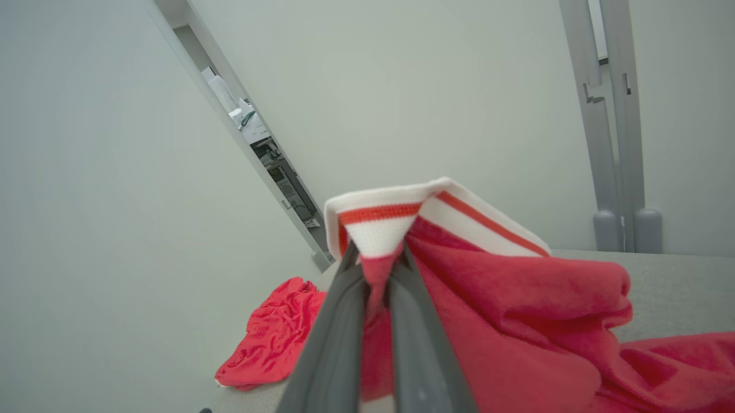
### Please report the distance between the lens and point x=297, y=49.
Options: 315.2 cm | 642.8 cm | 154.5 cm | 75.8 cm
75.8 cm

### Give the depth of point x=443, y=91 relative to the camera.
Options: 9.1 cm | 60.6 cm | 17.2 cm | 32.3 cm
60.6 cm

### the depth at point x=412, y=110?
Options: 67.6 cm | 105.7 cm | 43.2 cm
67.6 cm

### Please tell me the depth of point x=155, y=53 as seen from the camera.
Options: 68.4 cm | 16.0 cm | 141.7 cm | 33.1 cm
68.4 cm

